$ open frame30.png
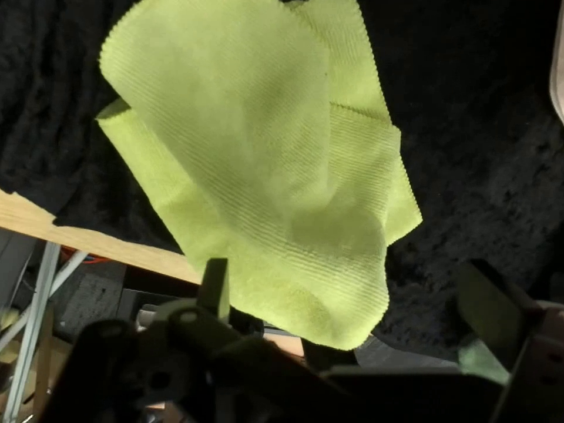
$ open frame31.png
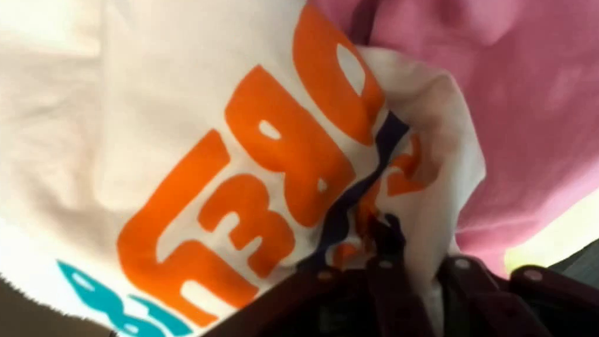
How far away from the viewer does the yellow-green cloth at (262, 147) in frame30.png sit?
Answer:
Approximately 8.0 inches.
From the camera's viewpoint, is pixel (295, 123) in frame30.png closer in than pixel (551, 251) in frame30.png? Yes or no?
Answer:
Yes.
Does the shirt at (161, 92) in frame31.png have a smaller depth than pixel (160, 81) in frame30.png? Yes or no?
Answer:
Yes.
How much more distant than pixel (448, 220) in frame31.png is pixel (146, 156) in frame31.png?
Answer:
Approximately 1.3 inches.
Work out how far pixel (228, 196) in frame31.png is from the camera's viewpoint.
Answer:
Approximately 6.3 inches.
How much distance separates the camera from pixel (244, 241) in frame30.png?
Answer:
Approximately 7.6 inches.
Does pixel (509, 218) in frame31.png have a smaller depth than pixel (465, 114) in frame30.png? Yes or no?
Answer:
Yes.
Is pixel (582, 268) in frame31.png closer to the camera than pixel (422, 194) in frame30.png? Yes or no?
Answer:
No.
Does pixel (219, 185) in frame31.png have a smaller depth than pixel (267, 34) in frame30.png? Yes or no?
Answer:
Yes.
